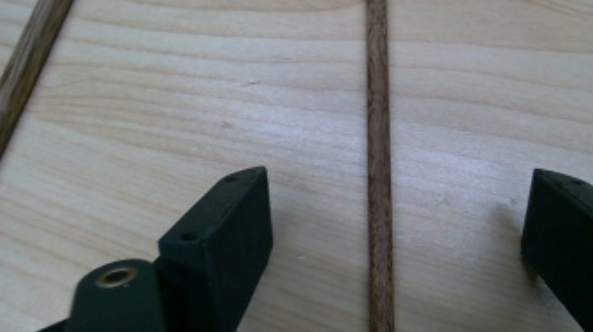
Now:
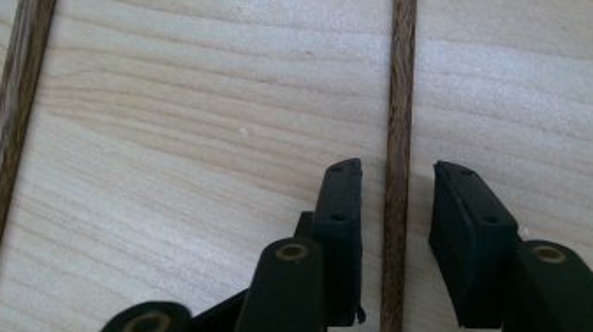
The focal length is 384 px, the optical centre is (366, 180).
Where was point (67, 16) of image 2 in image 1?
[69, 39]
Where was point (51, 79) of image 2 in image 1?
[45, 90]
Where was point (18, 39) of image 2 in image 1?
[20, 58]
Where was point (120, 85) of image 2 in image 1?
[110, 91]
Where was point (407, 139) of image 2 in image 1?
[385, 125]
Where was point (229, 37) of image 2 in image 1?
[216, 48]
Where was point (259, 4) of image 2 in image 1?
[245, 21]
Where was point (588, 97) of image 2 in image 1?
[553, 81]
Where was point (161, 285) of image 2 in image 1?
hidden
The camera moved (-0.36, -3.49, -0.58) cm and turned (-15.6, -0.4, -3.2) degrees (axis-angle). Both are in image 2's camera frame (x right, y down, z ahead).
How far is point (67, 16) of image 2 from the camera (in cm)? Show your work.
Match in image 1: (69, 39)
Lens distortion: small
Without the rotation = (69, 39) rotated by (15.6, 0.4, 3.2) degrees = (38, -116)
Disparity in y = -116 - 16 = -132 px
Pixels from centre = -116 - 180 = -296 px
Depth = (focal length * move down - pixels from centre * move ahead) / disparity = (384 * (-3.49) - (-296) * (-0.58)) / (-132) = (-1340.16 - 171.68) / (-132) = -1511.84 / (-132) = 11.5 cm
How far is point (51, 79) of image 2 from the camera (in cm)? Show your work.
Match in image 1: (45, 90)
Lens distortion: small
Without the rotation = (45, 90) rotated by (15.6, 0.4, 3.2) degrees = (21, -51)
Disparity in y = -51 - 79 = -130 px
Pixels from centre = -51 - 180 = -231 px
Depth = (focal length * move down - pixels from centre * move ahead) / disparity = (384 * (-3.49) - (-231) * (-0.58)) / (-130) = (-1340.16 - 133.98) / (-130) = -1474.14 / (-130) = 11.3 cm
